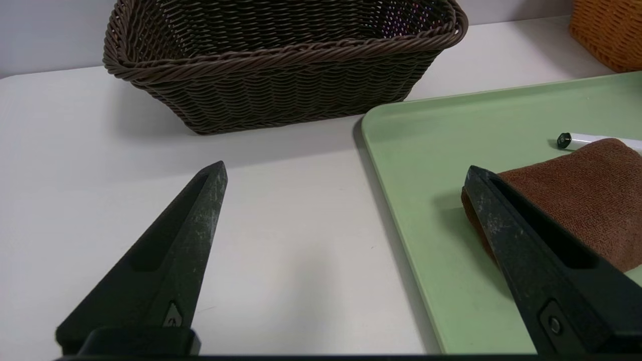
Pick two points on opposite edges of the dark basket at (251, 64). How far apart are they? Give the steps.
Physical size ~ 26.2 cm
Edges: (106, 67), (427, 67)
Size in pixels = 427 - 106 = 321 px
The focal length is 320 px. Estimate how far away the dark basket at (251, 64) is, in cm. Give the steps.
Depth = focal length * physical size / size in pixels = 320 * 26.2 / 321 = 26.1 cm
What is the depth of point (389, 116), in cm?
33.6
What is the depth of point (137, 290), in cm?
6.7
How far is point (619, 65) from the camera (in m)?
0.378
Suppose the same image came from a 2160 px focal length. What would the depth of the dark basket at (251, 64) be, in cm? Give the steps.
Depth = focal length * physical size / size in pixels = 2160 * 26.2 / 321 = 176.3 cm
